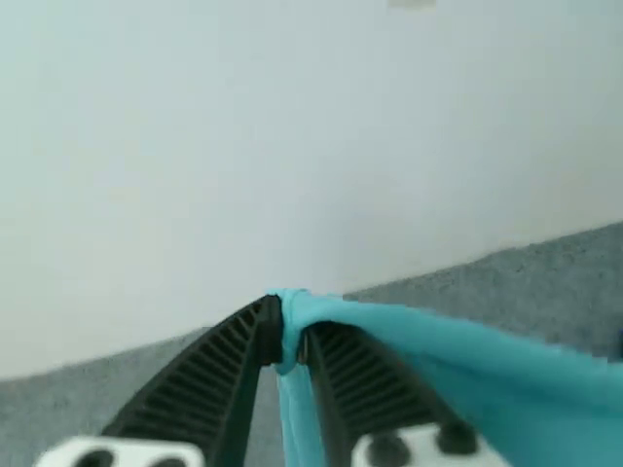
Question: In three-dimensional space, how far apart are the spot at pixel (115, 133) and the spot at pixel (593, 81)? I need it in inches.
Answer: 20.7 in

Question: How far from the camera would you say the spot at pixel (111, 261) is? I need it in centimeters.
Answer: 51.4 cm

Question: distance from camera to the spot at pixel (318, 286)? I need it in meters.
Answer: 0.597 m

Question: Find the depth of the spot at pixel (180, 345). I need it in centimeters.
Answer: 57.9 cm

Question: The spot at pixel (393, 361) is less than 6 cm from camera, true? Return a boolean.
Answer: False

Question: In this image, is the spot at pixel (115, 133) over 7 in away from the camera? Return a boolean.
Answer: True

